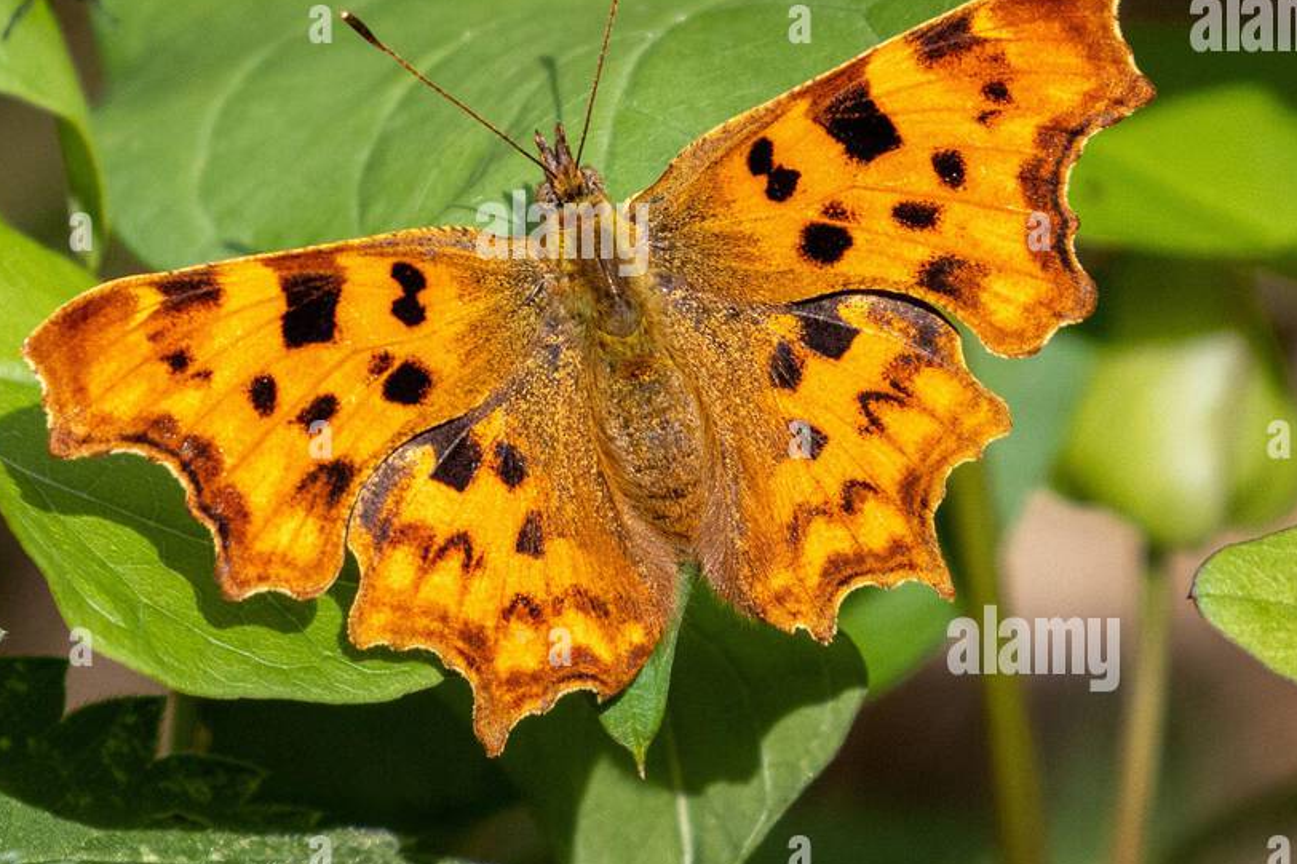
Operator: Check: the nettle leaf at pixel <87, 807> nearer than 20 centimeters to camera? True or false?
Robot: true
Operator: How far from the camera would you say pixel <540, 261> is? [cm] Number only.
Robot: 11.3
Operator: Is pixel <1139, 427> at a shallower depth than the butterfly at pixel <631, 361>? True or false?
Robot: false
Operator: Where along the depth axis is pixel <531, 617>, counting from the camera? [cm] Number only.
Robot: 10.4
